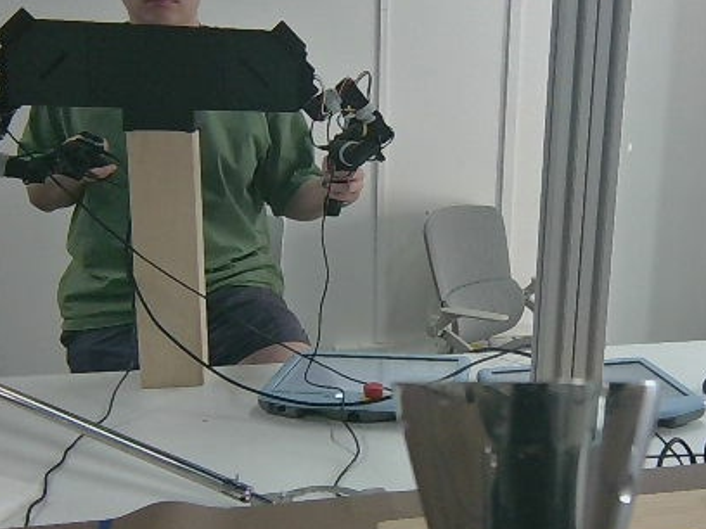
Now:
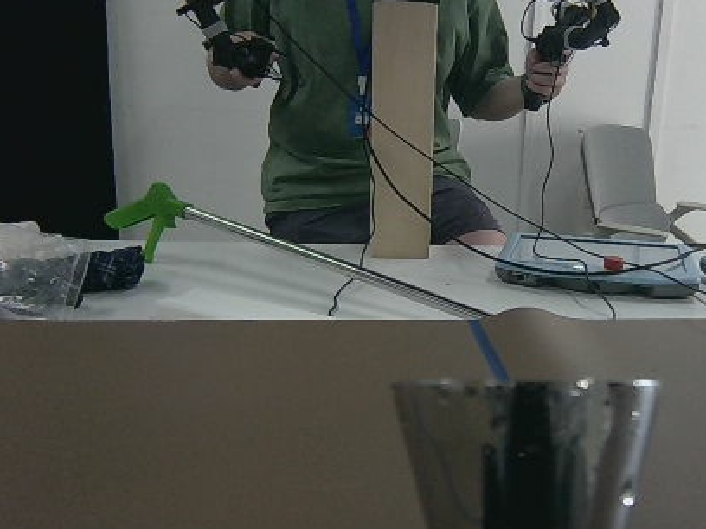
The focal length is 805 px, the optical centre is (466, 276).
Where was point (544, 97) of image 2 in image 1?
[341, 203]
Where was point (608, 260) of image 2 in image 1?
[368, 387]
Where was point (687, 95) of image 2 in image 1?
[538, 172]
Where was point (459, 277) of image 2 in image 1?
[223, 410]
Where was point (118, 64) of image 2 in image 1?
out of view
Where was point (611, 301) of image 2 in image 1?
[364, 434]
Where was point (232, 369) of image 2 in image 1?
out of view
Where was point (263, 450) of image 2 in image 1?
out of view
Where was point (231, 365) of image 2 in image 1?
out of view
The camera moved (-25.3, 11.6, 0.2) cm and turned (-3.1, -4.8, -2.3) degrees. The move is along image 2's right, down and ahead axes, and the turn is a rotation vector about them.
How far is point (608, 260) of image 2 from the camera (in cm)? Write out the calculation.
Match in image 1: (368, 387)
Lens distortion: small
With the camera's turn undone = (368, 387) rotated by (3.1, 4.8, 2.3) degrees = (433, 340)
Shift in x = 433 - 608 = -175 px
Pixels from centre = 433 - 466 = -33 px
Depth = (focal length * move right - pixels from centre * move ahead) / shift = (805 * (-25.3) - (-33) * 0.2) / (-175) = (-20366.5 - (-6.6)) / (-175) = -20359.9 / (-175) = 116.3 cm
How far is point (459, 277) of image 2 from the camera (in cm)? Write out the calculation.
Match in image 1: (223, 410)
Lens distortion: small
With the camera's turn undone = (223, 410) rotated by (3.1, 4.8, 2.3) degrees = (292, 355)
Shift in x = 292 - 459 = -167 px
Pixels from centre = 292 - 466 = -174 px
Depth = (focal length * move right - pixels from centre * move ahead) / shift = (805 * (-25.3) - (-174) * 0.2) / (-167) = (-20366.5 - (-34.8)) / (-167) = -20331.7 / (-167) = 121.7 cm
